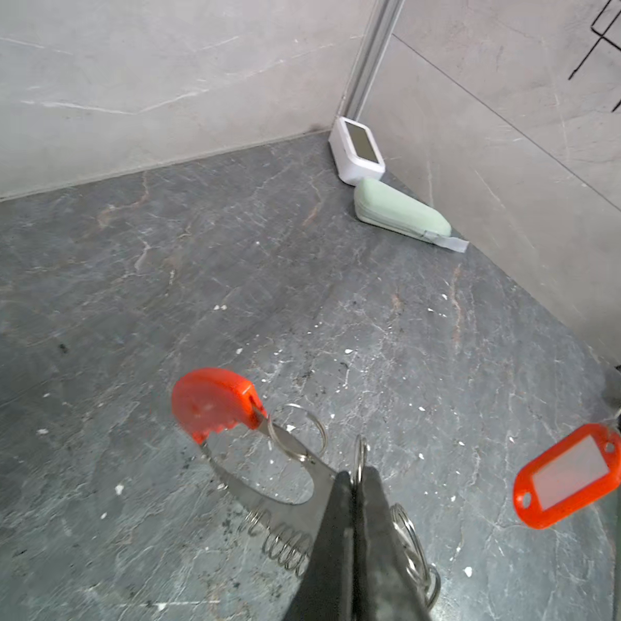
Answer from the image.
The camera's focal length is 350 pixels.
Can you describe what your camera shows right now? I see a grey, marble-patterned surface with pale walls meeting in a corner behind it. A small white device with a dark screen and a pale green rounded object sit near the corner. Closer to me are a metal tool with a handle, some metal rings and springs, and a plastic tag off to the right.
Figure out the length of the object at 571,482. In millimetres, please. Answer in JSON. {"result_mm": 25}
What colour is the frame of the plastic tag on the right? Orange-red
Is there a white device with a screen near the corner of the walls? Yes, a small white device with a screen is near the corner.
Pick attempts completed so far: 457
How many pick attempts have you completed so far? I have completed 457 pick attempts so far.
